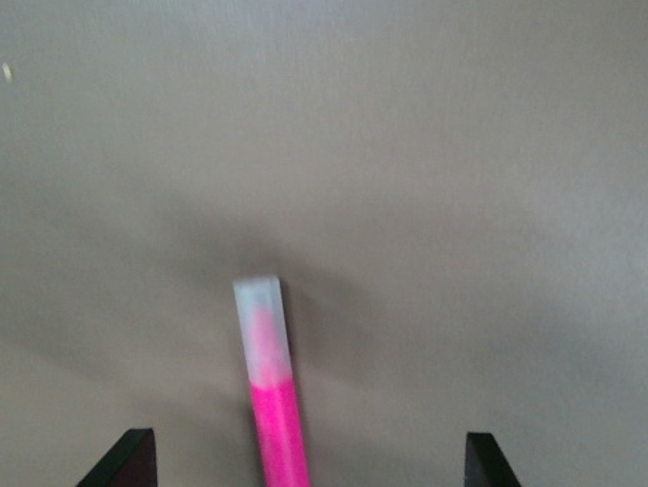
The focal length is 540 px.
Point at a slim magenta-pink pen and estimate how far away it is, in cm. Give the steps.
Location: (277, 443)
Edge pixels: (258, 433), (302, 426)
Apparent span = sqrt((302 - 258)^2 + (433 - 426)^2) = 45 px
Real span ≈ 1.5 cm
Depth = focal length * real span / apparent span = 540 * 1.5 / 45 = 18.0 cm
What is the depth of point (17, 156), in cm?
17.1
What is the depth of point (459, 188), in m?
0.176
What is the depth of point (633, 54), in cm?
16.8
